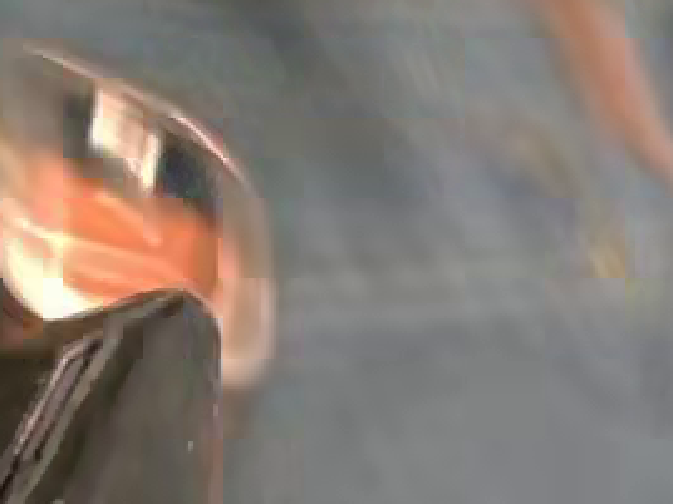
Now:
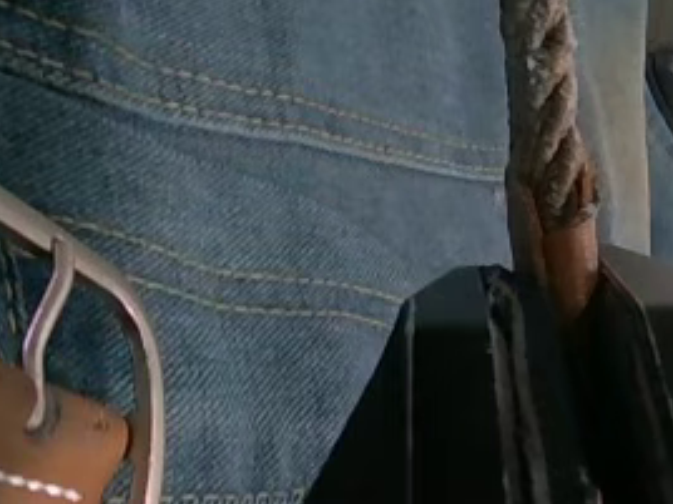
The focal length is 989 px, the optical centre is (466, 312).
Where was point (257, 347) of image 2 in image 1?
[353, 150]
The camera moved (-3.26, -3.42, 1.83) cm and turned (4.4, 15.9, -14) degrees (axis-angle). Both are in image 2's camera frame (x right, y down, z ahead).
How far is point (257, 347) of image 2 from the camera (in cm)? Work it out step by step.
In image 1: (353, 150)
Lens distortion: small
With the camera's turn undone = (353, 150) rotated by (-4.4, -15.9, 14) degrees = (101, 160)
Disparity in y = 160 - 347 = -187 px
Pixels from centre = 160 - 312 = -152 px
Depth = (focal length · move down - pixels from centre · move ahead) / disparity = (989 · (-3.42) - (-152) · 1.83) / (-187) = (-3382.38 - (-278.16)) / (-187) = -3104.22 / (-187) = 16.6 cm
